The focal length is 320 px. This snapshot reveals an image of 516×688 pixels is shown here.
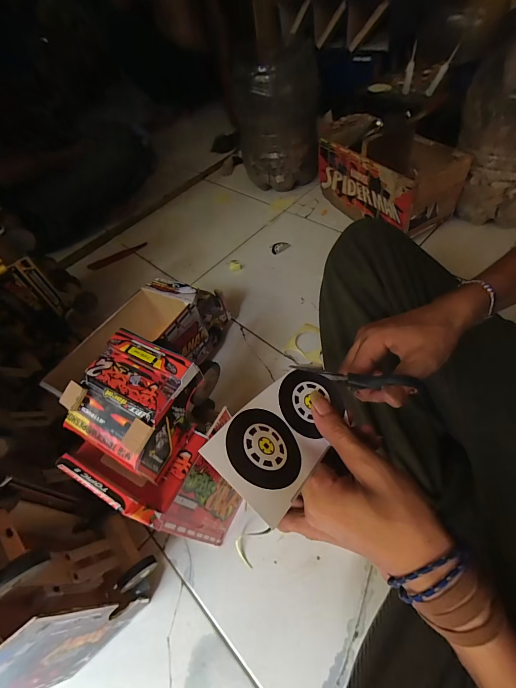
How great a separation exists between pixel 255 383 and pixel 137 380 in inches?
14.18

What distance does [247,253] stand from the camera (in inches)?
34.55

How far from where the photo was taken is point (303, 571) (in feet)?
1.539

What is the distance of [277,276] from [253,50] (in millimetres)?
689

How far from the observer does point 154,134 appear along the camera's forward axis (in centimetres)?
114.1

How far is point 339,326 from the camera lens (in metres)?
0.476

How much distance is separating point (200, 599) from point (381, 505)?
0.400m

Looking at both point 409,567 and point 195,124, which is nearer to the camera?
point 409,567

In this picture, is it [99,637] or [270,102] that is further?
[270,102]

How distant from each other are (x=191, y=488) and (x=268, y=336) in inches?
16.56

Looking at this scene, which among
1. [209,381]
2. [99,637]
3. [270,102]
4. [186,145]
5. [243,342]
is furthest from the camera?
[186,145]

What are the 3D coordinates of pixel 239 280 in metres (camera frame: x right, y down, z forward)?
(-0.047, -0.161, 0.819)

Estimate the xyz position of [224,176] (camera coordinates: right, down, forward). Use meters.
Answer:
(-0.117, -0.580, 1.111)

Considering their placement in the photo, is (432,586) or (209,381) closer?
(432,586)

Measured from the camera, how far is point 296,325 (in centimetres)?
72.6

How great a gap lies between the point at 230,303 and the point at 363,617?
605 millimetres

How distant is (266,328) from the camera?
73.0 cm

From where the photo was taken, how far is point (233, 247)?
2.937 feet

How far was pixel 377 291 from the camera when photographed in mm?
460

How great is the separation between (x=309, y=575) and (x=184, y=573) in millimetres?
189

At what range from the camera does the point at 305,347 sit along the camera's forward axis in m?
0.687

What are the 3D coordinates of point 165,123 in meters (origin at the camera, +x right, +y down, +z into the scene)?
(-0.332, -0.794, 1.156)

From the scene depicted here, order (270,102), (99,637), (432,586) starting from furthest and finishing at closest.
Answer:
1. (270,102)
2. (99,637)
3. (432,586)
